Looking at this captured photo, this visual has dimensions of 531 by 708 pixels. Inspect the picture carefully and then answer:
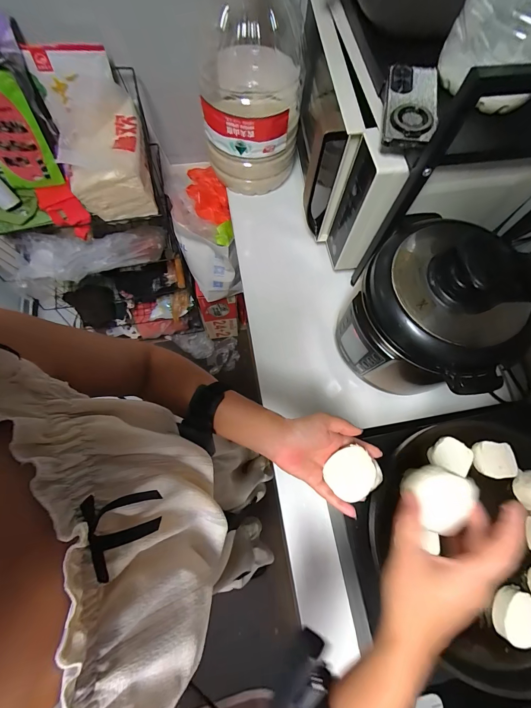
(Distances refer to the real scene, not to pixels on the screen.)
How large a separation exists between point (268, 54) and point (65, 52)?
0.426 metres

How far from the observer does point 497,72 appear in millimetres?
335

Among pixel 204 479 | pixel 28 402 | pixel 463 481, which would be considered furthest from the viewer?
pixel 204 479

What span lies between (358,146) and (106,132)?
0.567m

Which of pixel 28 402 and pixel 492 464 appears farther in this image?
pixel 492 464

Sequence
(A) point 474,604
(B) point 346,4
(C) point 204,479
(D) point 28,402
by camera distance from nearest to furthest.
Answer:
(D) point 28,402
(A) point 474,604
(C) point 204,479
(B) point 346,4

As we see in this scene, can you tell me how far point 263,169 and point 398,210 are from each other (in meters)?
0.372

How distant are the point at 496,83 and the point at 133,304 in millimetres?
1247

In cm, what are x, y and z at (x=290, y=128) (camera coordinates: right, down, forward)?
(5.7, -50.7, 68.0)

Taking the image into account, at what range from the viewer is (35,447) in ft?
0.628

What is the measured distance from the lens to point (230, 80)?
29.52 inches

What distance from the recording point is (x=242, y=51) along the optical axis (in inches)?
26.13

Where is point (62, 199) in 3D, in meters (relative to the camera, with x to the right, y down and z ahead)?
(-0.531, -0.405, 0.793)

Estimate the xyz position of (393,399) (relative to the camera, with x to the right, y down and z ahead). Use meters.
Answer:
(0.285, 0.102, 0.672)

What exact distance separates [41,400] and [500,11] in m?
0.653

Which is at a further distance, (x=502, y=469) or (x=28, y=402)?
(x=502, y=469)

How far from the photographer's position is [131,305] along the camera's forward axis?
4.185 feet

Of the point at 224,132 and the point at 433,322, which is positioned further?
the point at 224,132

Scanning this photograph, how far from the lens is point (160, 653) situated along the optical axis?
0.217 m

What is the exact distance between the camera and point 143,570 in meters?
0.237

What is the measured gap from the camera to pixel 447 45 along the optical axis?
0.456 meters

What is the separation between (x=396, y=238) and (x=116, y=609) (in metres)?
0.566

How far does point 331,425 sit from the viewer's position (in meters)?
0.372
